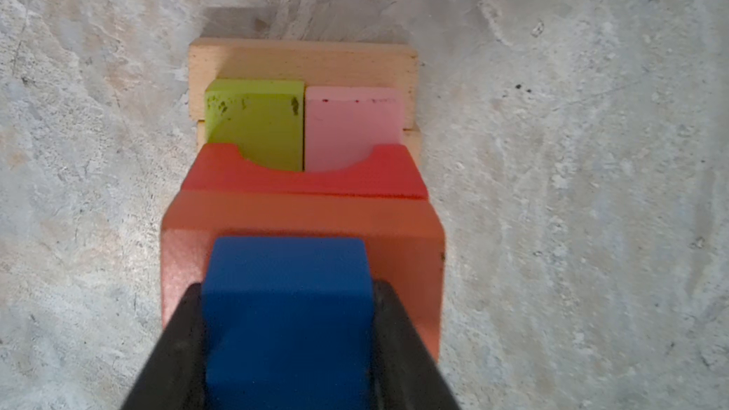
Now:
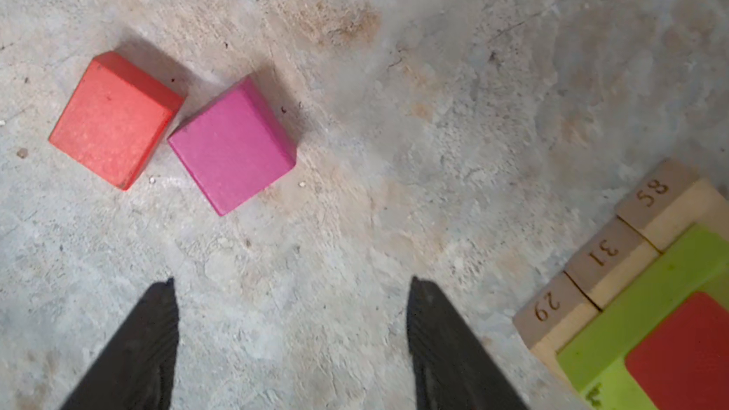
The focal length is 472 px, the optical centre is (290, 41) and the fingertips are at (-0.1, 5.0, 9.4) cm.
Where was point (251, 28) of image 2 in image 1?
out of view
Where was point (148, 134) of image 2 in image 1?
out of view
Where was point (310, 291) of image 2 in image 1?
[66, 340]
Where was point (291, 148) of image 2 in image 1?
out of view
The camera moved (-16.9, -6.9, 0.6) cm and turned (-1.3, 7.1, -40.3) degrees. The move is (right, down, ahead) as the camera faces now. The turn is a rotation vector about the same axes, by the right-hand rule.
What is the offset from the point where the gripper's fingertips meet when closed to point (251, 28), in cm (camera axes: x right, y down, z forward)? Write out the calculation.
In image 1: out of view, so can't triangulate
Estimated depth: about 15.8 cm
Right of the camera = (x - centre x) * depth / focal length = (251 - 290) * 15.8 / 472 = -1.3 cm
Down from the camera = (y - centre y) * depth / focal length = (28 - 41) * 15.8 / 472 = -0.4 cm
Offset = (right, down, depth) - fingertips = (-1.3, -0.4, 15.8) - (-0.1, 5.0, 9.4) = (-1.2, -5.4, 6.4) cm
Would the fingertips close on that exact spot? no
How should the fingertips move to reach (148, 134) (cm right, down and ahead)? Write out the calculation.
In image 1: out of view, so can't triangulate
Estimated depth: about 14.9 cm
Right of the camera: about -4.5 cm
Down from the camera: about 2.7 cm
Offset = (right, down, depth) - fingertips = (-4.5, 2.7, 14.9) - (-0.1, 5.0, 9.4) = (-4.4, -2.3, 5.5) cm
Would the fingertips close on that exact spot? no
